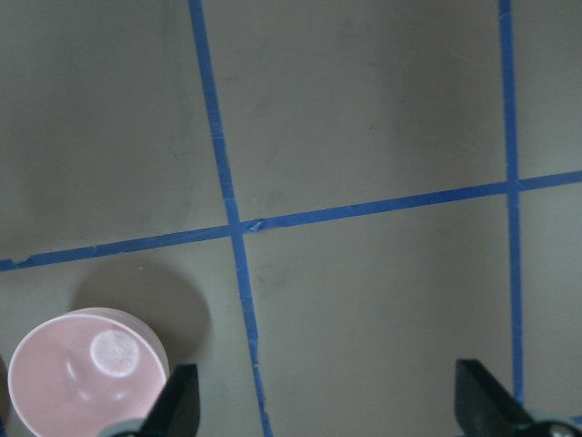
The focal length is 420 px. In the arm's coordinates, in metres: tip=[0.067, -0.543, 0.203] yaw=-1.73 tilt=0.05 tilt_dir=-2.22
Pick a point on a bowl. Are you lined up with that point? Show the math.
Bowl: pixel (89, 370)
Where the gripper would land: (298, 258)
Gap right in the image ≈ -0.189 m
Gap up in the image ≈ -0.100 m
Image right, in the arm's axes = (cos(yaw), sin(yaw)) = (cos(-1.73), sin(-1.73)) = (-0.159, -0.987)
Image up, in the arm's axes = (-sin(yaw), cos(yaw)) = (0.987, -0.159)
Move = gap right × image right + gap up × image up = -0.189 × (-0.159, -0.987) + (-0.100) × (0.987, -0.159) = (-0.069, 0.202) m
Goal = tip + move = (0.067, -0.543) + (-0.069, 0.202) = (-0.002, -0.341) m
Length of the move = √((-0.069)² + 0.202²) = 0.213 m
Lined up (within 0.02 m)? 0.213 ≥ 0.02, so no
